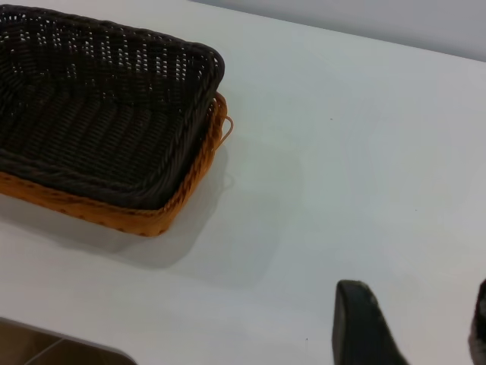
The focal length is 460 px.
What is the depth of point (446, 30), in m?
0.745
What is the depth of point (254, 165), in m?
0.595
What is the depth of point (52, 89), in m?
0.638
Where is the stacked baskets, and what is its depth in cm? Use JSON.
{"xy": [90, 114], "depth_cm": 61.9}
